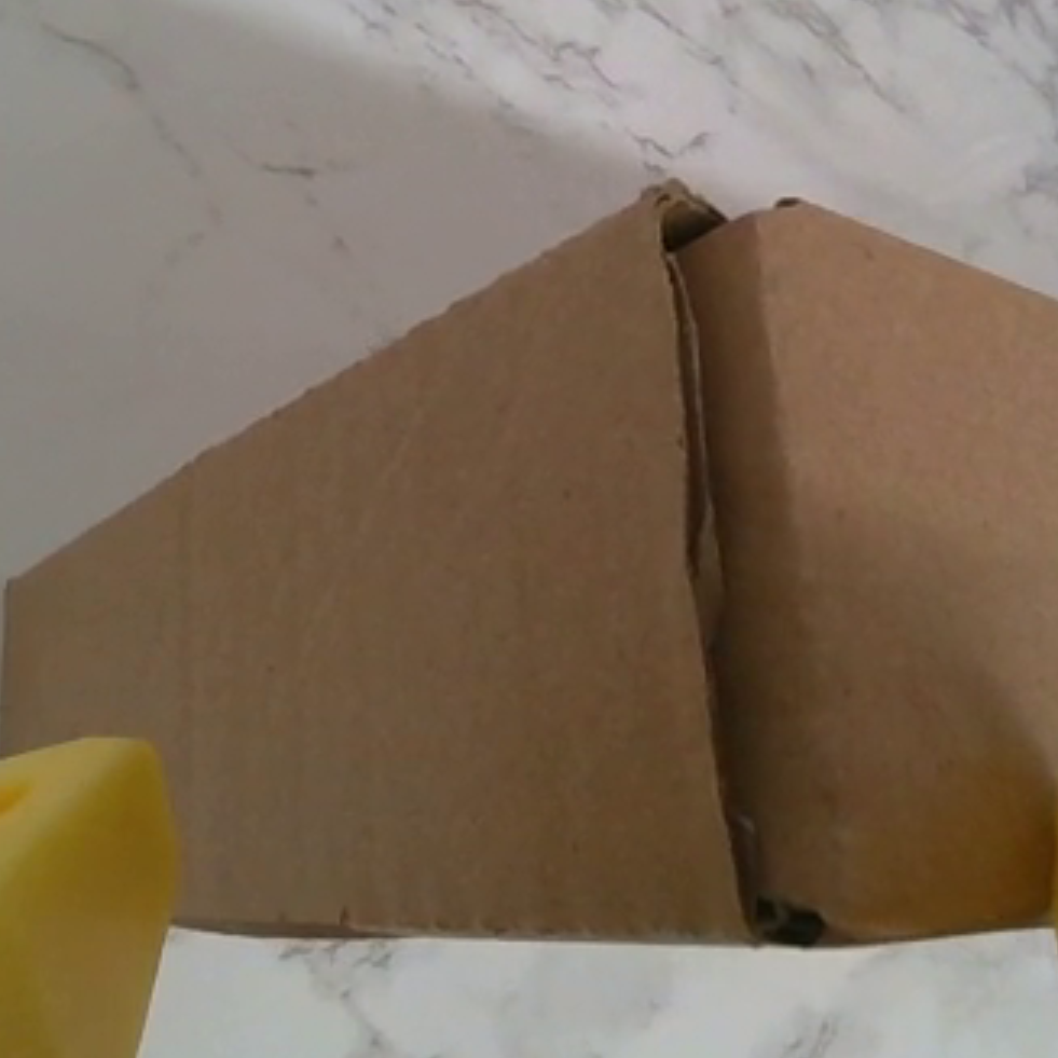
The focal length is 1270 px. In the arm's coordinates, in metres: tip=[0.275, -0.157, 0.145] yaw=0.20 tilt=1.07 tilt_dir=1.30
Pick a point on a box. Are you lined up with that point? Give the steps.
Box: pixel (926, 558)
Spot straight below the gripper: (610, 813)
Offset right in the picture ≈ 0.013 m
Offset up in the picture ≈ 0.018 m
Picture right, in the arm's axes = (cos(yaw), sin(yaw)) = (cos(0.20), sin(0.20)) = (0.980, 0.199)
Picture up, in the arm's axes = (-sin(yaw), cos(yaw)) = (-0.199, 0.980)
Move = offset right × picture right + offset up × picture up = 0.013 × (0.980, 0.199) + 0.018 × (-0.199, 0.980) = (0.009, 0.020) m
Target = tip + move = (0.275, -0.157) + (0.009, 0.020) = (0.284, -0.137) m
Distance to move = √(0.009² + 0.020²) = 0.022 m
Lined up (within 0.02 m)? 0.022 ≥ 0.02, so no
